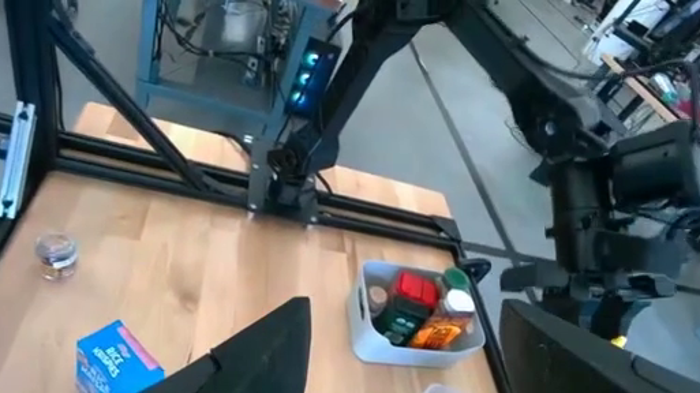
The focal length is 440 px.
Query: Where does the box at (118,369) sit relative to the end effector, in its frame, along all three axes (inches)? A rough figure will do.
Result: left: 9, down: 7, forward: 9
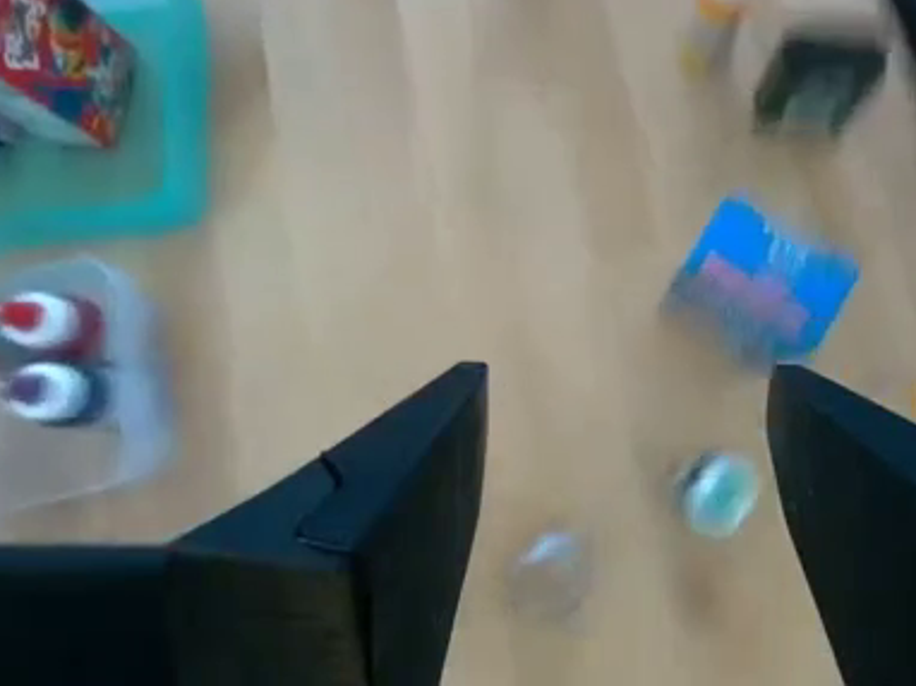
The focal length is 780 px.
Query: Where does the red-lidded box at (10,37) sit relative to the end effector, in its frame, along all three axes (inches)? A rough figure will do.
Result: left: 12, up: 1, forward: 13
